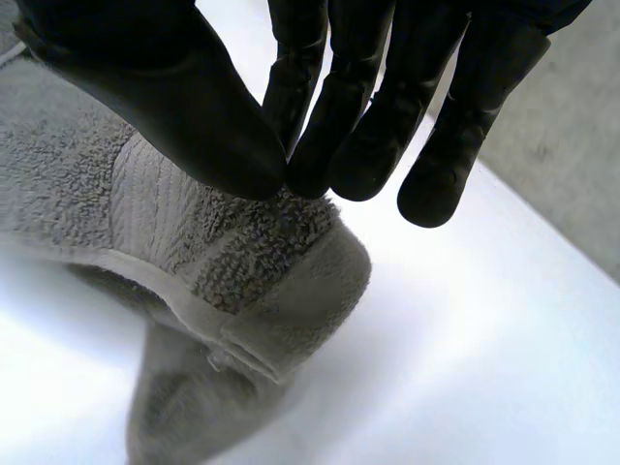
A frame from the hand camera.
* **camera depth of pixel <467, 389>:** 35.9 centimeters
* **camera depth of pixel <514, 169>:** 61.3 centimeters
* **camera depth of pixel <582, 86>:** 52.2 centimeters
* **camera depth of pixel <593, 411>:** 39.0 centimeters
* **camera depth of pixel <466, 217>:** 52.2 centimeters
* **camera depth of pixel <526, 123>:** 58.4 centimeters
